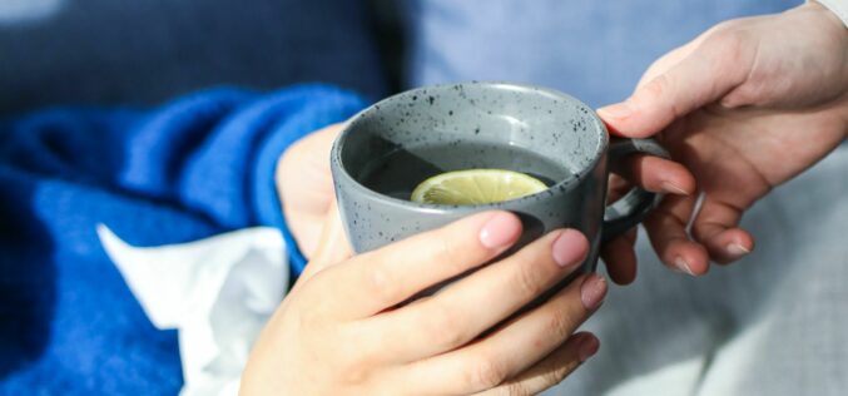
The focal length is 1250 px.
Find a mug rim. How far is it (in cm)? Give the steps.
Position in the image: (485, 206)
Opposite edges: (332, 161), (608, 140)
Apparent size = √((608 − 332)² + (161 − 140)²) = 277 px
Real size ≈ 8.8 cm
Distance from the camera = focal length × real size / apparent size = 1250 × 8.8 / 277 = 39.7 cm
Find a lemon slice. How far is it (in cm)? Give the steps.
Position in the image: (476, 187)
Opposite edges: (412, 192), (544, 183)
Apparent size = √((544 − 412)² + (192 − 183)²) = 132 px
Real size ≈ 4.7 cm
Distance from the camera = focal length × real size / apparent size = 1250 × 4.7 / 132 = 44.5 cm
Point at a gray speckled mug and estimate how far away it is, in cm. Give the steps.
Position in the image: (484, 149)
Opposite edges: (331, 157), (667, 157)
Apparent size = 667 − 331 = 336 px
Real size ≈ 12.4 cm
Distance from the camera = focal length × real size / apparent size = 1250 × 12.4 / 336 = 46.1 cm
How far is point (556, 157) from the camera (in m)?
0.467
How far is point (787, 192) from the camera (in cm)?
61.8
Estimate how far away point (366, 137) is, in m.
0.455
